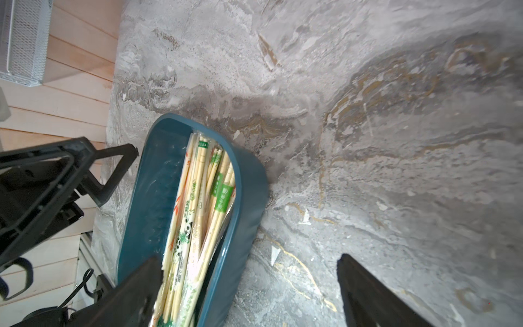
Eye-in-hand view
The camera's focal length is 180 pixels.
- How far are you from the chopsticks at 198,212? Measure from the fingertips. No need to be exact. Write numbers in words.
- Fourteen centimetres.
